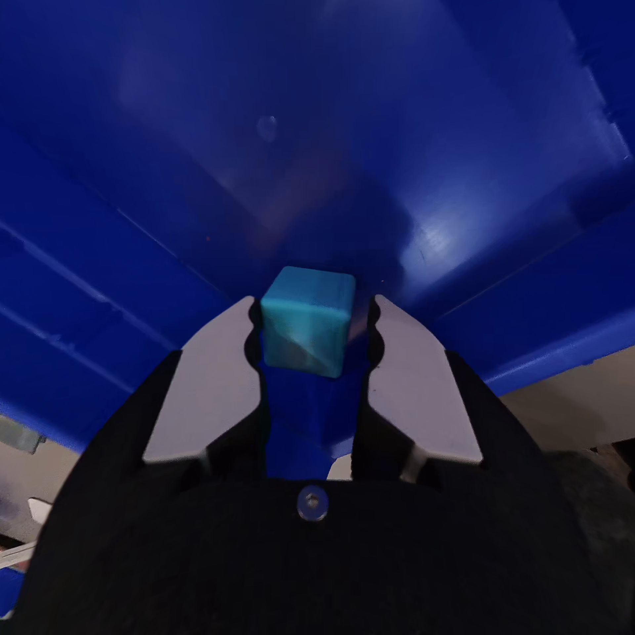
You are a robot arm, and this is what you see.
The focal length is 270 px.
Work out how far the spot at pixel x=469, y=430 is from the camera's viewpoint. Report lengths in centimeters. Leave out the unit.
Answer:
6.6
Along the viewing direction, how far away is the spot at pixel x=152, y=350? Report lengths in centimeters. Leave out the unit.
Answer:
12.6
Between the spot at pixel x=191, y=417 and the spot at pixel x=469, y=430, how far is it? Report lengths in centimeters. Leave out the unit.
Answer:
7.0
Which of these two is further from the camera: the spot at pixel x=557, y=219, the spot at pixel x=201, y=202?
Answer:
spot at pixel x=201, y=202
Of the spot at pixel x=428, y=77 and the spot at pixel x=191, y=417, which lies nearer to the camera?
Answer:
spot at pixel x=191, y=417
In this picture, how far from the camera is the spot at pixel x=26, y=212? Report lengths in centimeters. Leave out the unit.
Answer:
12.0
How far is it from the spot at pixel x=26, y=212 over to the spot at pixel x=201, y=202? Report lengths in centimeters. Leave out the unit.
Answer:
7.4
